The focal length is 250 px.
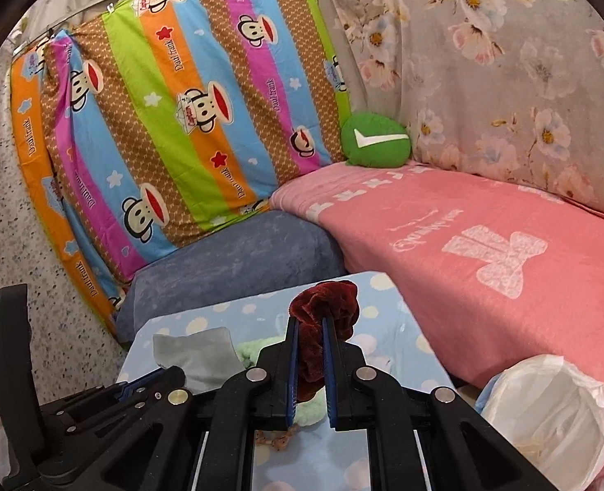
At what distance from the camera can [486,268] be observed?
0.414 metres

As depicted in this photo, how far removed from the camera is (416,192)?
82.2 cm

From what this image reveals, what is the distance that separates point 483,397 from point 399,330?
0.643 ft

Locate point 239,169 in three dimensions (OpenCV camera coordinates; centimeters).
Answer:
(-25.5, -31.3, 99.3)

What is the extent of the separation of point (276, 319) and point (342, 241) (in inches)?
13.61

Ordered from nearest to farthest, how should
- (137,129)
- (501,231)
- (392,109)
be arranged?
1. (501,231)
2. (137,129)
3. (392,109)

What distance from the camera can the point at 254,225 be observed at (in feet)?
3.415

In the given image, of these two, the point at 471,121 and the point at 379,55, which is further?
the point at 379,55

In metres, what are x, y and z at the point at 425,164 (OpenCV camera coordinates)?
(0.611, -0.414, 1.121)

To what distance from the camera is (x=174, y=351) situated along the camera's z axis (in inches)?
7.12

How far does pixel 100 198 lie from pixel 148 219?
0.221m

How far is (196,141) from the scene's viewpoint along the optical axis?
847mm

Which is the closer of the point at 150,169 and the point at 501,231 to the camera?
the point at 501,231

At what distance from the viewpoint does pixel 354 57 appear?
0.981 m

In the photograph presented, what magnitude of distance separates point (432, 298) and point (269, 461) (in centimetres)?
43.2

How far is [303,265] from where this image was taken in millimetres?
822

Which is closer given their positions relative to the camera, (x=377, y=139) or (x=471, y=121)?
(x=471, y=121)

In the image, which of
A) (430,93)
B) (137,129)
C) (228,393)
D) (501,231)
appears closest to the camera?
(228,393)

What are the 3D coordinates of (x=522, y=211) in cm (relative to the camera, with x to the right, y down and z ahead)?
(66.3, -11.7, 55.3)

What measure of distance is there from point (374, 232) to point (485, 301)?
34.4 cm

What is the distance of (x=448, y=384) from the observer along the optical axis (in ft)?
0.957

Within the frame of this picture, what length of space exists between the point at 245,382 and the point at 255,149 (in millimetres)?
1038

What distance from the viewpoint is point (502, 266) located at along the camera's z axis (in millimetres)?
407
